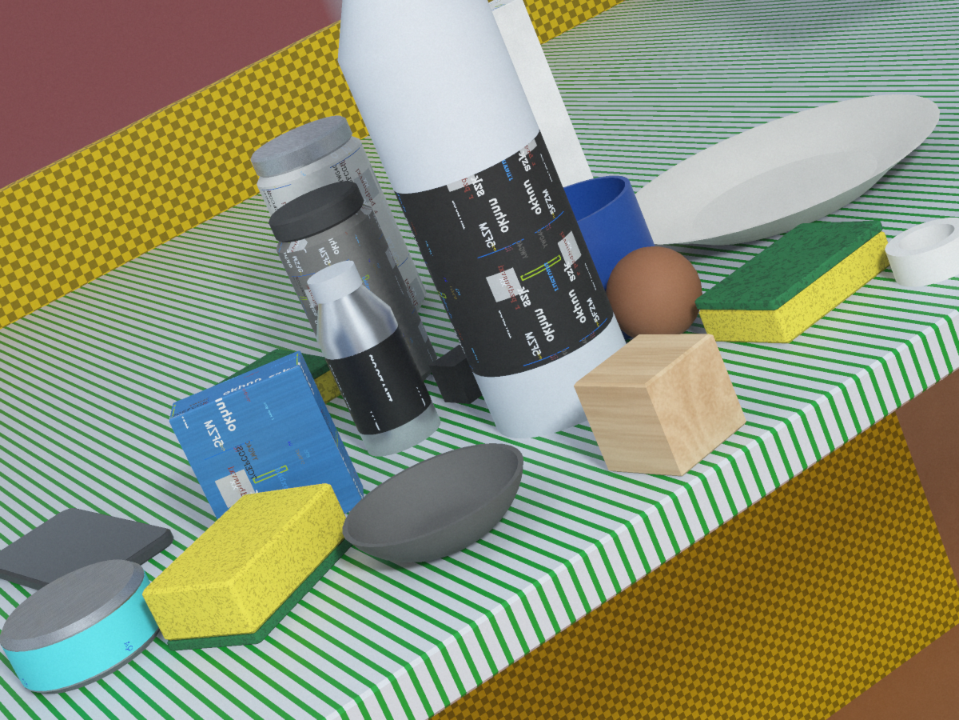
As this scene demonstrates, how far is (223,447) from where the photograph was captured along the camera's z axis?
1.10 m

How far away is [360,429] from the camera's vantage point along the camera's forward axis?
3.877ft

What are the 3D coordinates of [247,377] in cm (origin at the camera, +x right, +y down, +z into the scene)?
(-13.1, 1.0, 110.9)

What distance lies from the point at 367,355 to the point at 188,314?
1.833 ft

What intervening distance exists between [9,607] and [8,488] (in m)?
0.24

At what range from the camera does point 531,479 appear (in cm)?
105.8

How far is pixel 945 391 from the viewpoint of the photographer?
10.418ft

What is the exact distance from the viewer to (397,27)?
103.4 cm

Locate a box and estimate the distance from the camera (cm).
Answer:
[264, 436], 110.0 cm

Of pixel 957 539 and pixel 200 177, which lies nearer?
pixel 200 177

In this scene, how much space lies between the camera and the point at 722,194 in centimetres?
137.8

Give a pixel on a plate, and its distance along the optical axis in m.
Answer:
(785, 171), 1.369 m

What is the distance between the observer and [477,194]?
3.475 ft

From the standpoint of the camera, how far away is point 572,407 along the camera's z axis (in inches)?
43.33

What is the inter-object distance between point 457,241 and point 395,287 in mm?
191

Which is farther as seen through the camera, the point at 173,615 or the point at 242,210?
the point at 242,210

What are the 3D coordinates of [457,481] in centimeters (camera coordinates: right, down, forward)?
(-1.2, 6.5, 106.3)

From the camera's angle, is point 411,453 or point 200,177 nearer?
point 411,453

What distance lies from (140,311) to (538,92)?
551 mm
